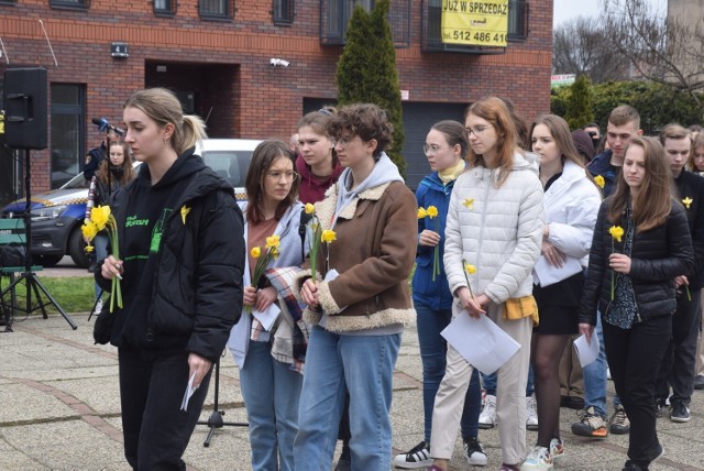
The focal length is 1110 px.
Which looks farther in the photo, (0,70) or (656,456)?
(0,70)

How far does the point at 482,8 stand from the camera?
27.7 meters

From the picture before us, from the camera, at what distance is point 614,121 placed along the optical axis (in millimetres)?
7703

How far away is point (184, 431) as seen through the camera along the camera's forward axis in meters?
4.35

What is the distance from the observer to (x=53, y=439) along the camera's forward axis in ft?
22.0

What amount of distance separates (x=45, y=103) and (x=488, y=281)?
24.2 feet

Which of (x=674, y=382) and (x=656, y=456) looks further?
(x=674, y=382)

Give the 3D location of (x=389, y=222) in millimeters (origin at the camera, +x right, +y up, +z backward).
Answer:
(173, 58, -5062)

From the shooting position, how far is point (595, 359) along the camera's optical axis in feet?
23.0

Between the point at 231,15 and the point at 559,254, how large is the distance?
758 inches

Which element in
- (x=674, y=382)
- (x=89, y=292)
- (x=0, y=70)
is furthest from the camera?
(x=0, y=70)

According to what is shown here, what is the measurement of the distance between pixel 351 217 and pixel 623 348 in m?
1.95

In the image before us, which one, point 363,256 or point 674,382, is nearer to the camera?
point 363,256

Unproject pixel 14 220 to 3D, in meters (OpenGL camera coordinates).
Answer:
(-3.79, 0.17, -12.49)

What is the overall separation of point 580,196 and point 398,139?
691 inches

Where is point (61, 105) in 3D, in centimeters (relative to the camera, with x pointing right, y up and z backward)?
(-613, 275, -2339)

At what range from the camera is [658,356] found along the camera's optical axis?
6.07 m

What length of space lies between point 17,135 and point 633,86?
93.0ft

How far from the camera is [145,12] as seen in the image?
23.8m

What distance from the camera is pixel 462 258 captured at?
6020mm

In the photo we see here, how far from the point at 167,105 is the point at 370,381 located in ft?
5.11

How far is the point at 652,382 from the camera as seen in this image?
6066mm

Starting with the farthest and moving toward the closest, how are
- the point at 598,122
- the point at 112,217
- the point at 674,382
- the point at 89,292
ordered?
the point at 598,122, the point at 89,292, the point at 674,382, the point at 112,217
